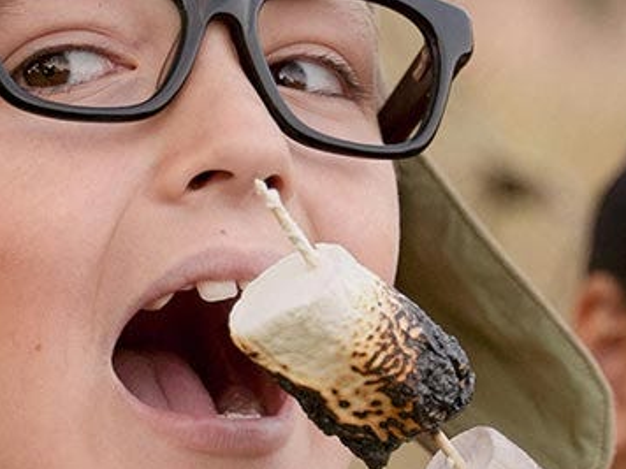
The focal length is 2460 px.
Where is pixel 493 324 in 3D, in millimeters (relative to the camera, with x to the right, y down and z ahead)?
(174, 87, 2377)

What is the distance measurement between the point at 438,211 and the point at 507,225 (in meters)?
2.10

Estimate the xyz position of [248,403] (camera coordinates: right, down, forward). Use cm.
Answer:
(-5, 13, 193)

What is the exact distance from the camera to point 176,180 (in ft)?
6.02

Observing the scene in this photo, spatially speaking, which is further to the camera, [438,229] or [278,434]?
[438,229]

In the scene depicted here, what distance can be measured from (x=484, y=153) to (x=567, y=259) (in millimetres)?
247

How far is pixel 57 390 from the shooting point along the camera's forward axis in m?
1.81

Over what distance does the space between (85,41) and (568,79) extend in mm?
6576

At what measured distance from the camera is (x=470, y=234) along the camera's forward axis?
236 cm

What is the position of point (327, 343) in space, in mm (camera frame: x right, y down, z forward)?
(10, 76, 1704)

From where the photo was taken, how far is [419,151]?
2.05 metres

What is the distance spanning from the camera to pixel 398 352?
1.75m

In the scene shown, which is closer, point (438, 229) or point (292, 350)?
point (292, 350)

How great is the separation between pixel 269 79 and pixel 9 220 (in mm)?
233

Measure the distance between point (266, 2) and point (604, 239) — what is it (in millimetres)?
1449

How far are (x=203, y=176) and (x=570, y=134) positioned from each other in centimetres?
569

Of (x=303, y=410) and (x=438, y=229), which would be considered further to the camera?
(x=438, y=229)

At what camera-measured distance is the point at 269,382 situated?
1933 mm

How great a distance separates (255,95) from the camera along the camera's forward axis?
190cm

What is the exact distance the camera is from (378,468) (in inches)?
72.5

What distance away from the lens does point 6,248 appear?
5.99 ft
